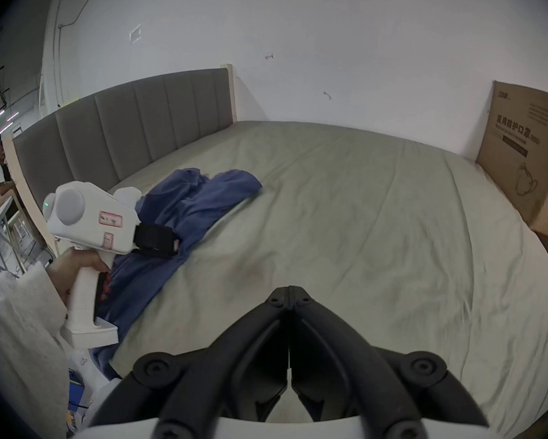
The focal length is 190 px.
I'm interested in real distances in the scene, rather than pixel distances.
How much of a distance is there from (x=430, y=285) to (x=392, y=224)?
0.466 feet

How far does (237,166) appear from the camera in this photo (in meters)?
0.546

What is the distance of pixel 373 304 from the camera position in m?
0.216

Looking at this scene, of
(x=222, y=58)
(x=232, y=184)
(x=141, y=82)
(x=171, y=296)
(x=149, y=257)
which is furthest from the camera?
(x=222, y=58)

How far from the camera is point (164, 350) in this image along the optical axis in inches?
7.09

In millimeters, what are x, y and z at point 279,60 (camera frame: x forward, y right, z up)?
(809, 13, 860)

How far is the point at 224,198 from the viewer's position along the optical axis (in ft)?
1.257

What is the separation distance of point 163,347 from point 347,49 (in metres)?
1.190

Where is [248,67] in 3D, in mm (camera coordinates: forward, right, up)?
(891, -165, 886)

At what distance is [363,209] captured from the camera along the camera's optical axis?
1.194 feet

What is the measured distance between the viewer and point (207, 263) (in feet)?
0.939

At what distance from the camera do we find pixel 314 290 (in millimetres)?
243

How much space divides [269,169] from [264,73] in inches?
30.70

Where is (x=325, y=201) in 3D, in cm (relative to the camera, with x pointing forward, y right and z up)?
(39.2, 10.7, 3.7)

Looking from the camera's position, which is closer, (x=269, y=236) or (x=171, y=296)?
(x=171, y=296)

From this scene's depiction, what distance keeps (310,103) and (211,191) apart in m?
0.839

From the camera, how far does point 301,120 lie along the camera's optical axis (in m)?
0.990

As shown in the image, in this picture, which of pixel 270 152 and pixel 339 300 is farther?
pixel 270 152

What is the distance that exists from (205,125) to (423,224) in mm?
1022

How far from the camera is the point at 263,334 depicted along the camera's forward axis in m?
0.071

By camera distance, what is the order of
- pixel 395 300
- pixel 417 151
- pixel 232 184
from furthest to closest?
pixel 417 151, pixel 232 184, pixel 395 300

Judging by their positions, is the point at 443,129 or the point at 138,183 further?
the point at 443,129

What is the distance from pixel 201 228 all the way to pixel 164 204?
0.118 m
